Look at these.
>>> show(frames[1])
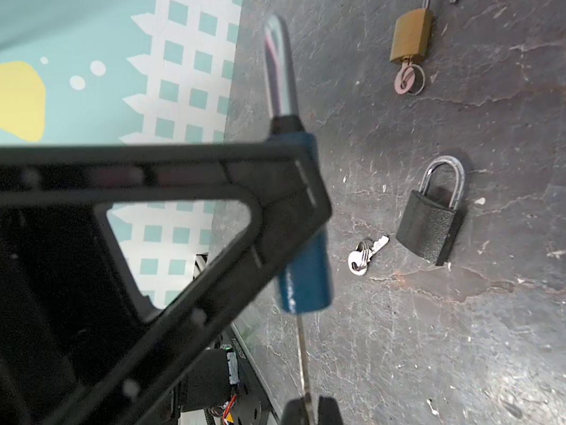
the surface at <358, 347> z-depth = 0.237 m
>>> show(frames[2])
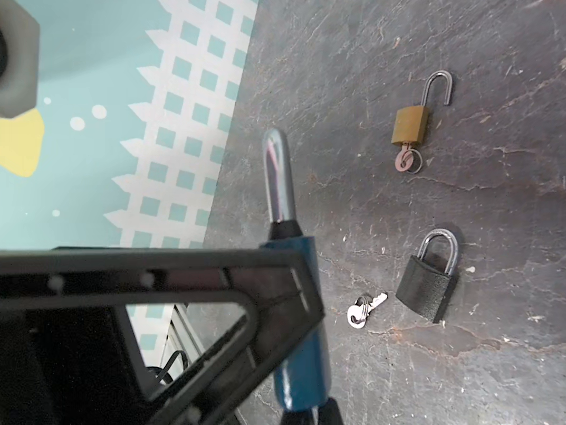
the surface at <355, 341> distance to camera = 0.265 m
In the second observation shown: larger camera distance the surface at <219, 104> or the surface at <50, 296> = the surface at <219, 104>
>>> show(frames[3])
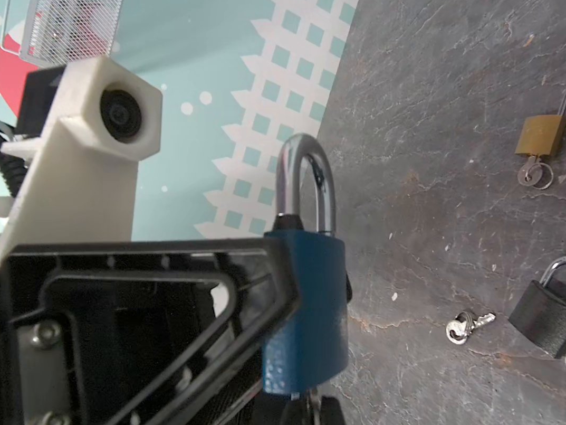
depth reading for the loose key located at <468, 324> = 0.240 m
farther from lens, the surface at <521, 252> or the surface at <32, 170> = the surface at <521, 252>
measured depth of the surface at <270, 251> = 0.079 m
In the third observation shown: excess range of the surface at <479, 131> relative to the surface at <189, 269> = 0.187 m
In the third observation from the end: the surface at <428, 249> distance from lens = 0.177 m
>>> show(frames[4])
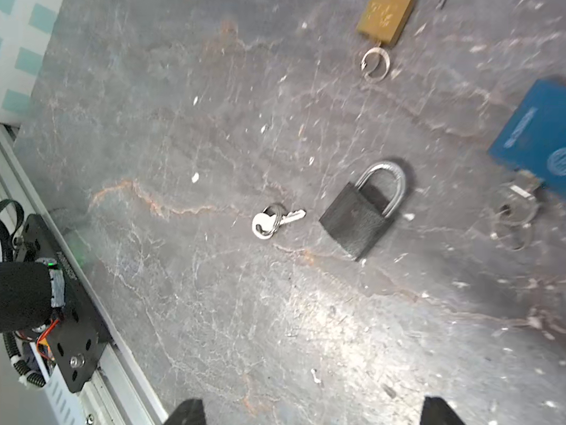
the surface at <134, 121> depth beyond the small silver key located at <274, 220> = 0.115 m
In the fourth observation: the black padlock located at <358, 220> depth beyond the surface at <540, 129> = 0.047 m
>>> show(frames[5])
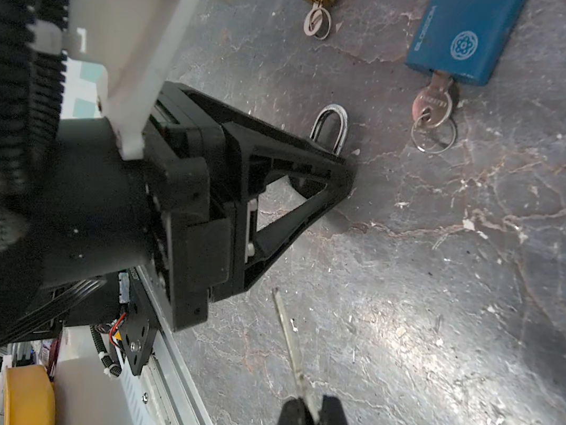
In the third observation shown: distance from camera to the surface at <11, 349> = 0.095 m
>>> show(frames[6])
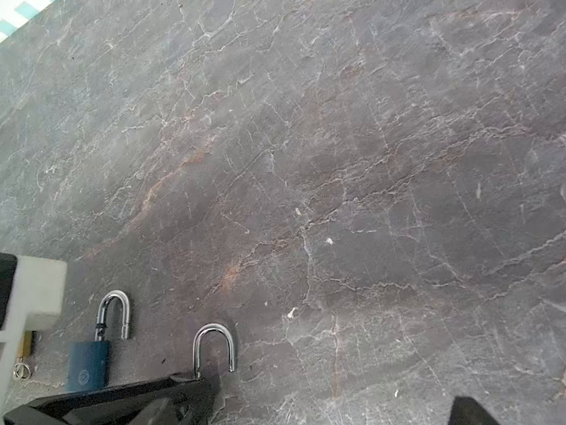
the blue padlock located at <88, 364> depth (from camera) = 0.285 m
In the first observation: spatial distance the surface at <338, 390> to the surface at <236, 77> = 0.460 m
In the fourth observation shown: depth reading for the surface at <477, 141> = 0.168 m
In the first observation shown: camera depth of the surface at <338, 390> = 0.254 m
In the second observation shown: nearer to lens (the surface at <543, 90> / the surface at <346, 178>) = the surface at <543, 90>
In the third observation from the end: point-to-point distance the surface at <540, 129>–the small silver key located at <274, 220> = 0.150 m
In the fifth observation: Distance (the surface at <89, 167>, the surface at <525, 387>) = 0.166 m
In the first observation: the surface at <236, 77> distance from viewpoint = 0.568 m
